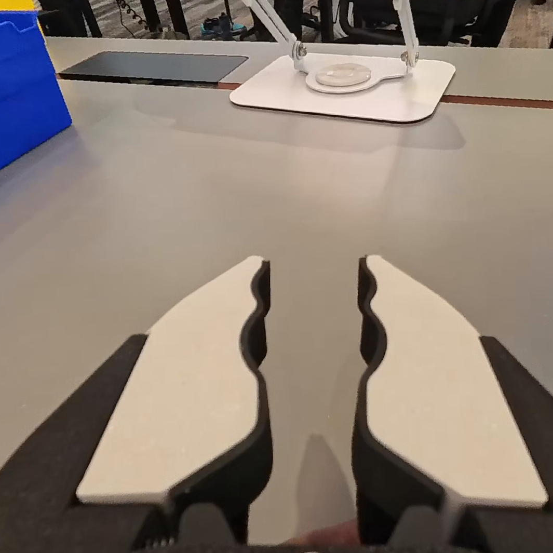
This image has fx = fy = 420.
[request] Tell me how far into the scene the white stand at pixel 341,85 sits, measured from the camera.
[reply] 0.454 meters
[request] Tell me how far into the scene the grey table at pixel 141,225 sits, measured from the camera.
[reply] 0.327 meters
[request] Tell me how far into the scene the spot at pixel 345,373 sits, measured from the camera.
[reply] 0.205 meters
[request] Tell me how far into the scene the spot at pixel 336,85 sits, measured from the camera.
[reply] 0.456 meters
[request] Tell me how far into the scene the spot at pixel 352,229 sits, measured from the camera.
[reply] 0.289 meters
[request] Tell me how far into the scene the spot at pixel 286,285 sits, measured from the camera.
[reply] 0.257 meters
